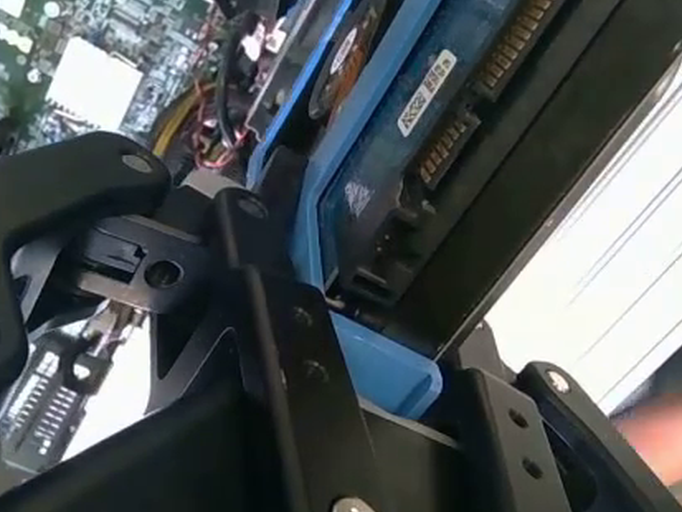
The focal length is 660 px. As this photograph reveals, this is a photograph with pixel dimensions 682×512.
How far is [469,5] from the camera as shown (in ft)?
0.361

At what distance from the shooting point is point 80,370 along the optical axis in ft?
1.474

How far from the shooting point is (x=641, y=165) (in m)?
0.423

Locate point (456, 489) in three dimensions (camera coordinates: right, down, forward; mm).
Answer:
(15, 31, 89)

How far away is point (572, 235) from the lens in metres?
0.447

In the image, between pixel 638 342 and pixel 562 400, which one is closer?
pixel 562 400

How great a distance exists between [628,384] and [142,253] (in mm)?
486

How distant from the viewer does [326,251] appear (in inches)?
4.74

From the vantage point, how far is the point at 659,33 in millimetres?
90

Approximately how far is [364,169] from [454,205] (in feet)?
0.078

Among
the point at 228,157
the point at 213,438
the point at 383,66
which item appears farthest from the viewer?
the point at 228,157

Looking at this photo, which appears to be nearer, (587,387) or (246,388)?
(246,388)

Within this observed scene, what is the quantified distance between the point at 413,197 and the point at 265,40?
238 mm

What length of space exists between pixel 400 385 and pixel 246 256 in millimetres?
32

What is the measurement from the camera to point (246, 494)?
0.070m

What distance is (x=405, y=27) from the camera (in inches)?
4.91

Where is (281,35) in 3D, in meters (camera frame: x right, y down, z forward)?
(-0.029, -0.108, 0.316)

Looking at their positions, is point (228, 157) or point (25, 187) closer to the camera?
point (25, 187)

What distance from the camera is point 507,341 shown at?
0.489 meters

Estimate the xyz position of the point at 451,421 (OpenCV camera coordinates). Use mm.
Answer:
(17, 26, 102)

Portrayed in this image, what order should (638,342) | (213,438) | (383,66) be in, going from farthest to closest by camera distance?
(638,342) > (383,66) > (213,438)

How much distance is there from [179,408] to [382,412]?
3.2cm
